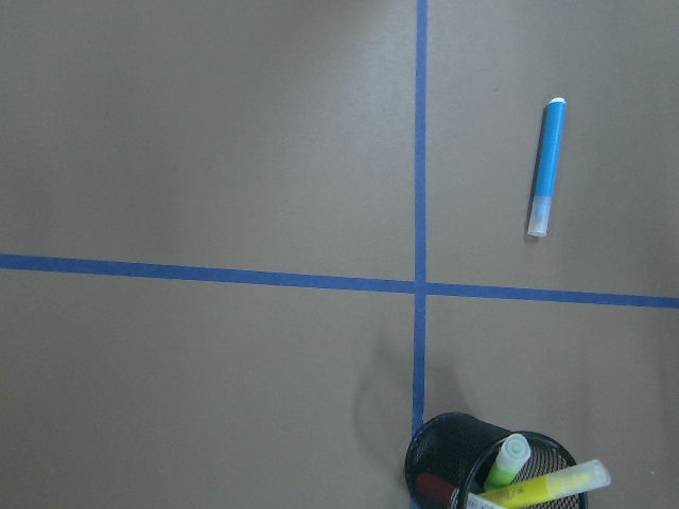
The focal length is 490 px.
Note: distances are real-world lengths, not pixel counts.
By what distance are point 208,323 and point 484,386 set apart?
23.1cm

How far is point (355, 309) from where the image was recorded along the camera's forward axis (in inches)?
15.55

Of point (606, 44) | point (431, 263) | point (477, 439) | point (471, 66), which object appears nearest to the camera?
point (477, 439)

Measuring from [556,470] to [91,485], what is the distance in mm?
313

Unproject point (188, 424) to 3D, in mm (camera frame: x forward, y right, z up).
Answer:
(353, -108, -121)

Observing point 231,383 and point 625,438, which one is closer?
point 231,383

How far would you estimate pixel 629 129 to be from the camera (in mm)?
488

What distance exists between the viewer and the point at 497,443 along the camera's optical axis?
0.31 metres

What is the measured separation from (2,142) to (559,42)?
1.612ft

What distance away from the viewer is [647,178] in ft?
1.59

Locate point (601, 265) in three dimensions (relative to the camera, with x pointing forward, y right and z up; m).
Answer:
(0.457, 0.243, -0.008)

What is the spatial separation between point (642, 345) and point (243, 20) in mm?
457

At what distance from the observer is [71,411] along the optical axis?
13.27 inches

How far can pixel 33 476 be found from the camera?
32.6cm

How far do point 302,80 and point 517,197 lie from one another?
216 millimetres

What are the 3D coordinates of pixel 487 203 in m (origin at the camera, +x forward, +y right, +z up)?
(0.437, 0.131, 0.047)

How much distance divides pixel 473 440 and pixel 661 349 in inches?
9.83

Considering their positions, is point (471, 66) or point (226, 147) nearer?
point (226, 147)

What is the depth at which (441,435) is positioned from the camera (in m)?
0.37

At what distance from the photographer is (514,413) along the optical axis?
0.41m

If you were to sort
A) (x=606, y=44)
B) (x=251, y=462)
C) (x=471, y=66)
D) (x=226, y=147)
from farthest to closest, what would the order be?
(x=606, y=44) > (x=471, y=66) > (x=226, y=147) > (x=251, y=462)

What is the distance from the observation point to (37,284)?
13.49 inches

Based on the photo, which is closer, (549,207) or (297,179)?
(297,179)
